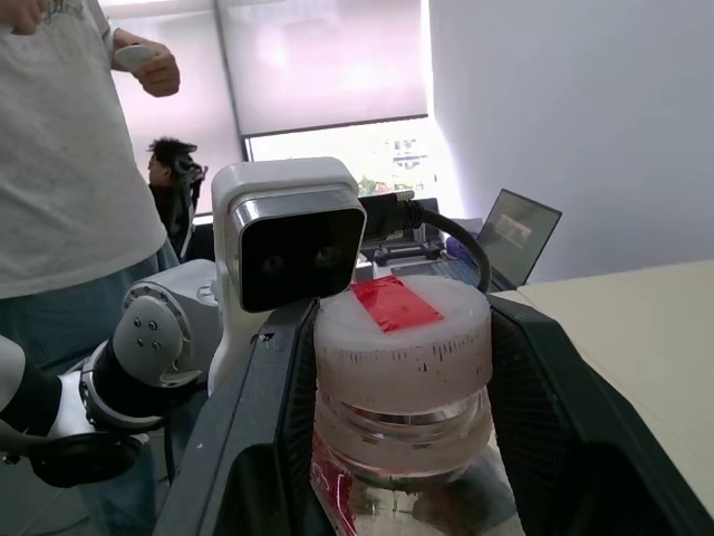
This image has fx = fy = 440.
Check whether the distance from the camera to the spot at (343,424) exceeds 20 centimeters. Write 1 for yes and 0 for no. 0
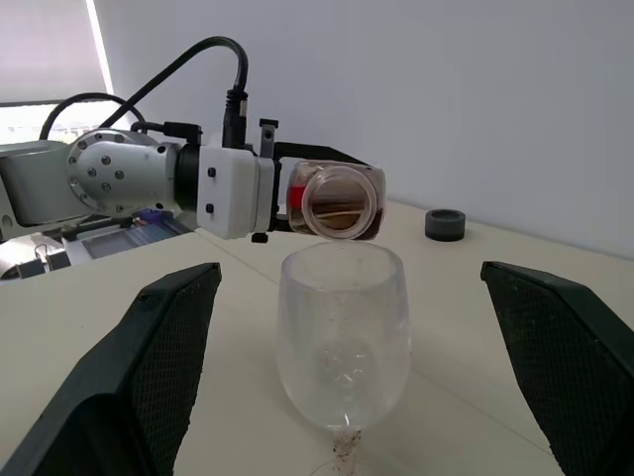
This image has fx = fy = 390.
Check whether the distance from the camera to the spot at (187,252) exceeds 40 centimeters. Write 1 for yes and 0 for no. 1
